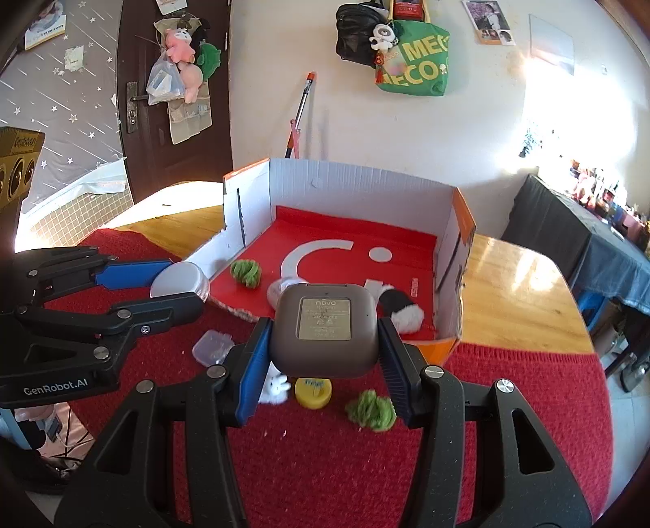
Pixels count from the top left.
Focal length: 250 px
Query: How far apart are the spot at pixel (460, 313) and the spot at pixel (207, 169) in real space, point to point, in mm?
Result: 1502 millimetres.
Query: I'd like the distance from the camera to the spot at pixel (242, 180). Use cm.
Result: 29.0 centimetres.
